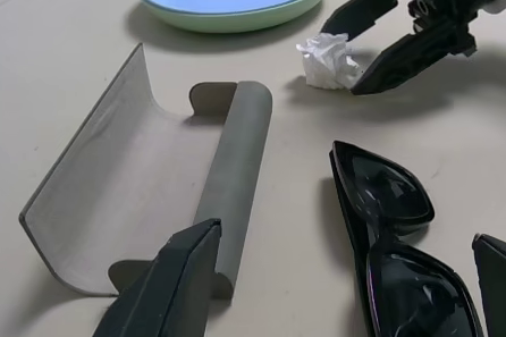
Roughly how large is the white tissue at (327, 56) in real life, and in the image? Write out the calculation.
Real size: about 4.2 cm
Endpoints: (321, 33), (337, 88)
Apparent size = sqrt((337 - 321)^2 + (88 - 33)^2) = 57 px
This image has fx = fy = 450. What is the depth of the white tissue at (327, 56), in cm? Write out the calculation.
Distance from the camera = focal length * real size / apparent size = 450 * 4.2 / 57 = 33.2 cm
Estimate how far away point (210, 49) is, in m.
0.398
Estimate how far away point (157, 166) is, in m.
0.283
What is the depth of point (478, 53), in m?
0.379
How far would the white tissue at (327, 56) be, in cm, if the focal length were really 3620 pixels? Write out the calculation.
Distance from the camera = focal length * real size / apparent size = 3620 * 4.2 / 57 = 266.7 cm
